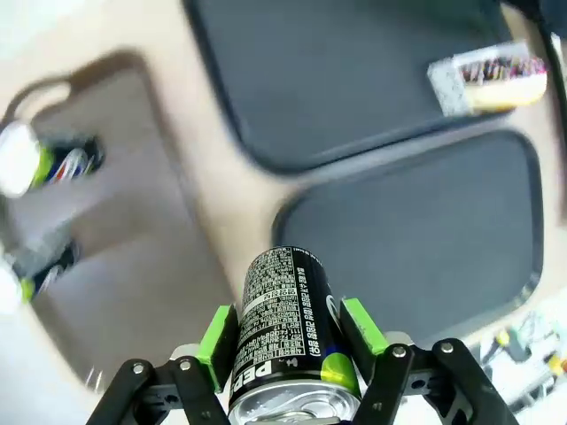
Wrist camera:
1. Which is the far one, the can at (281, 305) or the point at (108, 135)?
the point at (108, 135)
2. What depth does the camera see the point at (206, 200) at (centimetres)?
31.4cm
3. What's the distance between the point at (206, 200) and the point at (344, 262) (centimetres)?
15.7cm
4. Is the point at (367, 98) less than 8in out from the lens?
no
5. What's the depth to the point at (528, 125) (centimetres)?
30.1cm
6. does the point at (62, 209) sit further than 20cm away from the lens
yes
